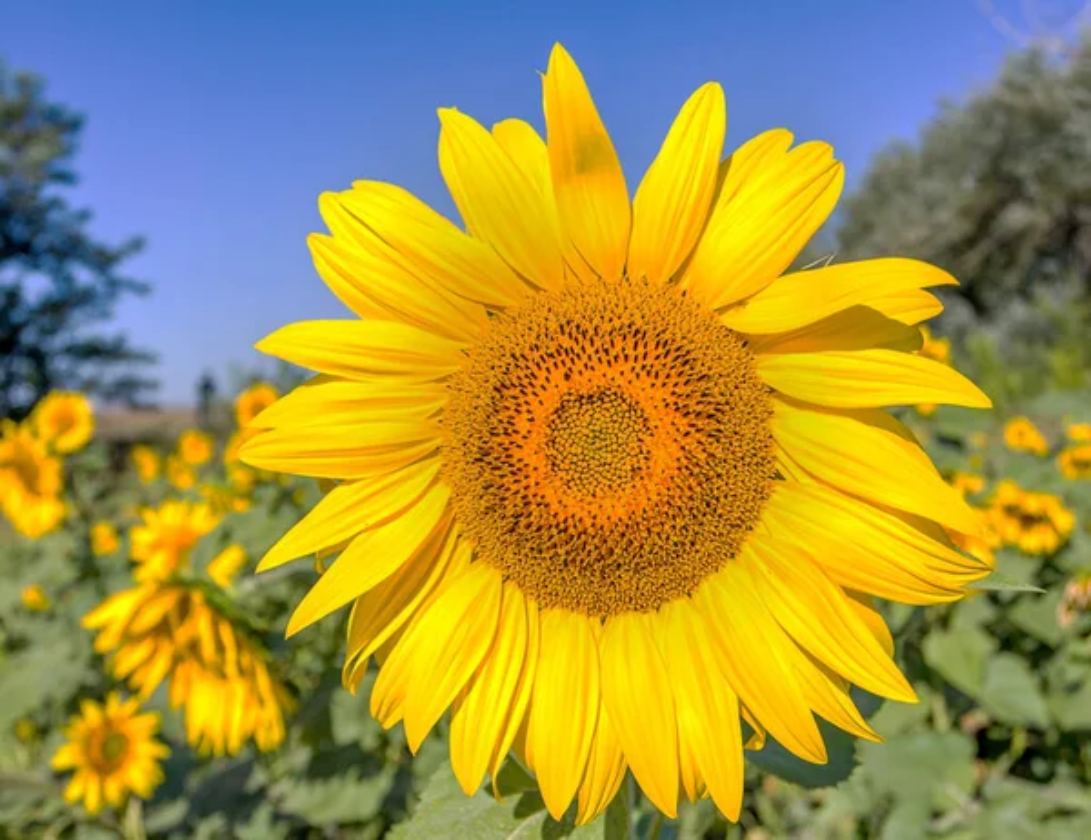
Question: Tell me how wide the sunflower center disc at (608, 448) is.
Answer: 110 mm

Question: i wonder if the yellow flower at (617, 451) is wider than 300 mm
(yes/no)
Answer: no

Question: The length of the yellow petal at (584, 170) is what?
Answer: 74 mm

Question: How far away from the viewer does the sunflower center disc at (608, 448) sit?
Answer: 479 mm

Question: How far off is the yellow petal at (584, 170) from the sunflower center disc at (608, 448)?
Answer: 95 mm

